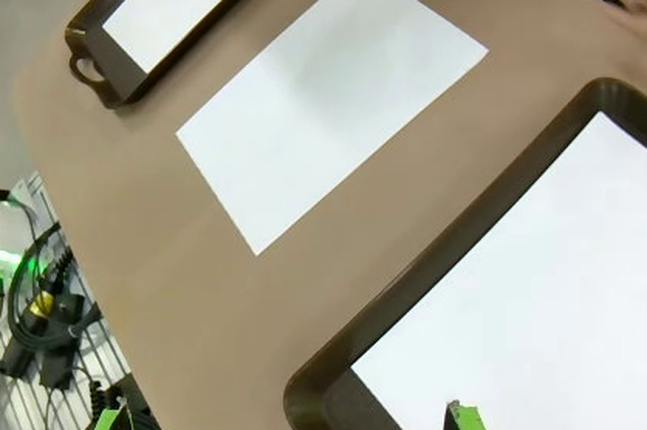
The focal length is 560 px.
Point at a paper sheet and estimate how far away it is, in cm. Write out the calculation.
Position in the image: (367, 56)
Edges: (215, 191), (426, 6)
Size in the image = √((426 − 215)² + (191 − 6)²) = 281 px
Physical size ≈ 29.5 cm
Distance from the camera = focal length × physical size / size in the image = 560 × 29.5 / 281 = 58.8 cm
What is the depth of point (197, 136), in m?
0.621
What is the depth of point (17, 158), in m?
2.397
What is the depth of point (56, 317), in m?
0.820
